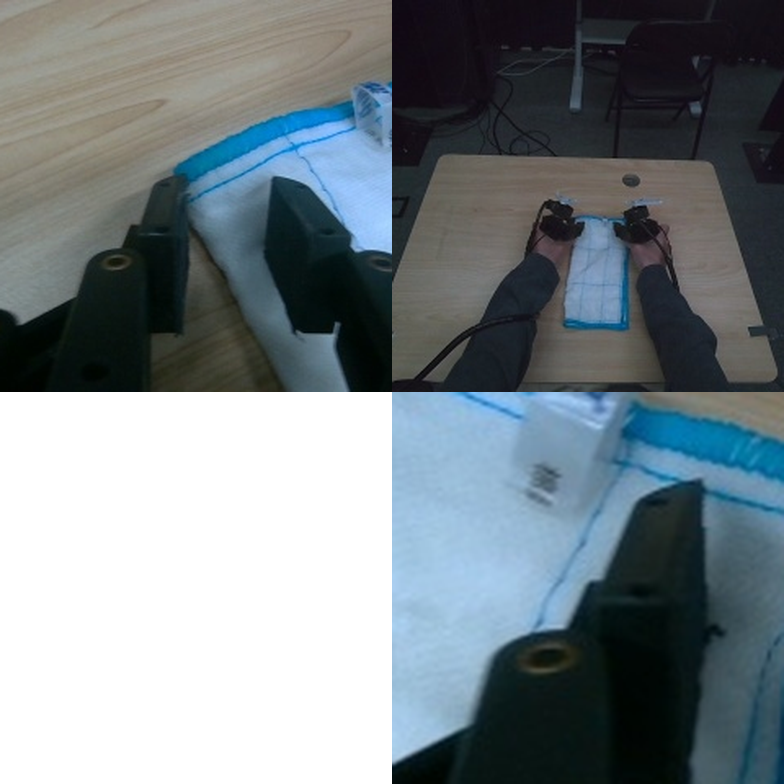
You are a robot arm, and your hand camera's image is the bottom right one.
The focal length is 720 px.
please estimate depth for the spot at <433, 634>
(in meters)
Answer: 0.099
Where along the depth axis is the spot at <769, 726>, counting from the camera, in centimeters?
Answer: 8.6
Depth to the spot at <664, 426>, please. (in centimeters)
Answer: 10.6
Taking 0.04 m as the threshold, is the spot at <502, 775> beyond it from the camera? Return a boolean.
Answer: true
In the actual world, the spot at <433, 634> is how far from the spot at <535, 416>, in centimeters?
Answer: 3.1
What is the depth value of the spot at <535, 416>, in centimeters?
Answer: 9.5
